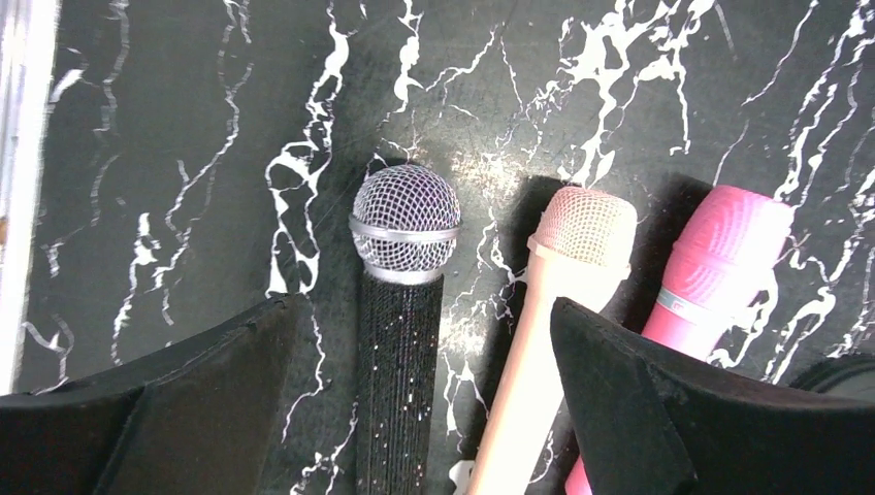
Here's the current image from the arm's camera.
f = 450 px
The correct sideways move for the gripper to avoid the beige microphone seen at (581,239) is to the left.
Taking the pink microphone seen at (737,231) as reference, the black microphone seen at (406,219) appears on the left side in the photo.
